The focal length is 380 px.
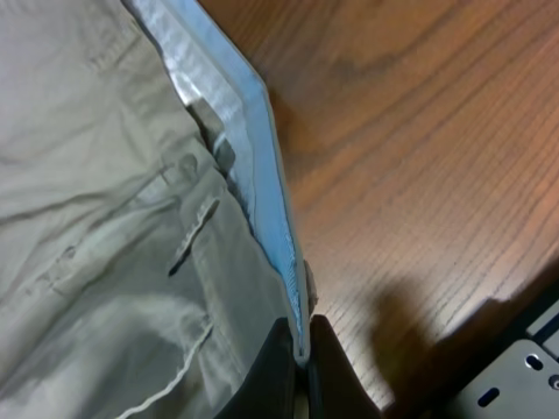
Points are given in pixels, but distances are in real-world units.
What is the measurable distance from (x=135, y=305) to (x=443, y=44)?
26.9 centimetres

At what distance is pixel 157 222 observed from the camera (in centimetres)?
26.1

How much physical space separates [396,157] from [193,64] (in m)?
0.149

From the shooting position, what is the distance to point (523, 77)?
0.229 metres

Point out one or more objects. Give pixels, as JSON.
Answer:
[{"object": "waistband", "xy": [270, 198]}]

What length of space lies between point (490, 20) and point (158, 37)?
220 millimetres

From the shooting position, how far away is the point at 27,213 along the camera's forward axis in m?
0.289

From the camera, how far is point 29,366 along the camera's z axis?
0.292m

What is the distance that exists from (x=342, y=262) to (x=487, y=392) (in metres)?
0.121

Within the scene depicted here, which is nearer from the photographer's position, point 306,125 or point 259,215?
point 259,215

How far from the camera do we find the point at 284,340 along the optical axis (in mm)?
79

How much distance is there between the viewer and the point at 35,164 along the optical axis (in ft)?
0.945

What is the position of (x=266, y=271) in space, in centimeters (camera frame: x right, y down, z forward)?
(-0.8, 3.8, 23.1)

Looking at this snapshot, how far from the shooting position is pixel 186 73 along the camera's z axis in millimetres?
257

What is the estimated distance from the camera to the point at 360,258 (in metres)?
0.264

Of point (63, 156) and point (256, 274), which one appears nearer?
point (256, 274)

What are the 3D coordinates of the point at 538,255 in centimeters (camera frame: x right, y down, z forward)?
(17.0, 3.0, 23.7)
